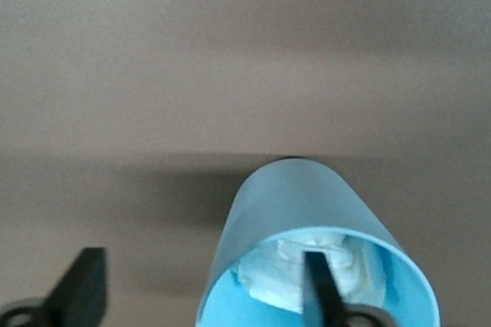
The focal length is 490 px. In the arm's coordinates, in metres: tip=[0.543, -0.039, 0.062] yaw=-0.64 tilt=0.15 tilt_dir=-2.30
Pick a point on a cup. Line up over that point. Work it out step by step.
Cup: at (298, 218)
Spot straight below the gripper: (203, 289)
Gap right in the picture ≈ 0.032 m
Gap up in the picture ≈ 0.026 m
Picture right, in the arm's axes = (cos(yaw), sin(yaw)) = (cos(-0.64), sin(-0.64)) = (0.802, -0.597)
Picture up, in the arm's axes = (-sin(yaw), cos(yaw)) = (0.597, 0.802)
Move = gap right · picture right + gap up · picture up = 0.032 · (0.802, -0.597) + 0.026 · (0.597, 0.802) = (0.041, 0.002) m
New position = tip + move = (0.543, -0.039) + (0.041, 0.002) = (0.584, -0.037) m
Length of the move = √(0.041² + 0.002²) = 0.041 m
Already lined up (within 0.02 m)? 0.041 ≥ 0.02, so no
